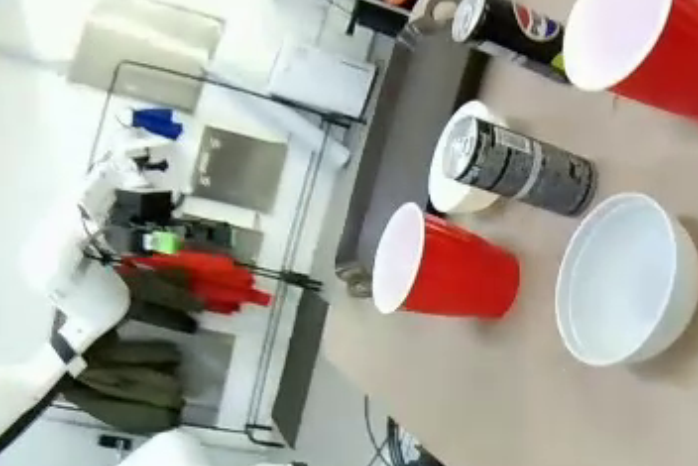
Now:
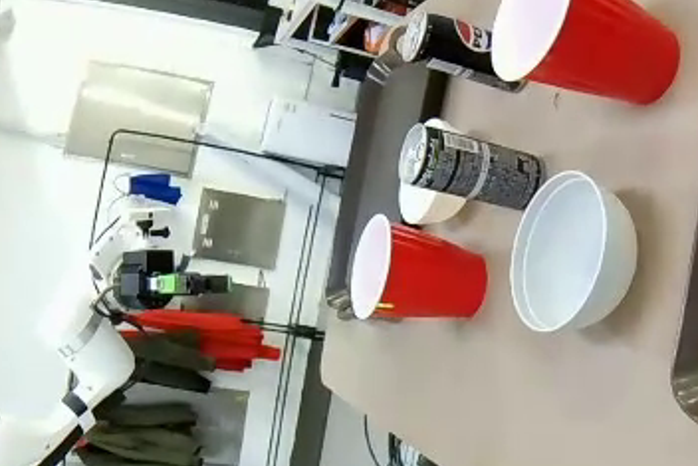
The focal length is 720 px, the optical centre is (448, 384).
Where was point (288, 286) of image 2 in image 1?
[283, 231]
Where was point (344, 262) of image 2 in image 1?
[356, 232]
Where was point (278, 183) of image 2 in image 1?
[282, 126]
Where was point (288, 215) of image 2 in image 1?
[289, 159]
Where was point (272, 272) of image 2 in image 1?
[268, 216]
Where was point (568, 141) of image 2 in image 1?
[628, 151]
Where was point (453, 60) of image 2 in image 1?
[506, 44]
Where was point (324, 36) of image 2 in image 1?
out of view
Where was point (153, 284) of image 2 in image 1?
[156, 242]
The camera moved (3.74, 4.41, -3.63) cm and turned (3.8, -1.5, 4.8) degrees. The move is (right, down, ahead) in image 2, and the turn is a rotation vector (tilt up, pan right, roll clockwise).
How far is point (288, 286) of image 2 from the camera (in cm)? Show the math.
Same point in image 1: (283, 231)
Lens distortion: small
Corrected for the turn = (283, 231) rotated by (-3.8, 1.5, -4.8) degrees = (294, 294)
Parallax in y = 294 - 286 = 8 px, too small to triangulate
Depth ≈ 466.6 cm
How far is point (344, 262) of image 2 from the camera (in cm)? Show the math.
Same point in image 1: (356, 232)
Lens distortion: small
Corrected for the turn = (356, 232) rotated by (-3.8, 1.5, -4.8) degrees = (366, 289)
Parallax in y = 289 - 262 = 27 px
Pixels from centre = 289 - 384 = -95 px
Depth = (focal length * move down - pixels from centre * move ahead) / parallax = (720 * 4.41 - (-95) * (-3.63)) / 27 = (3175.2 - 344.85) / 27 = 2830.35 / 27 = 104.8 cm
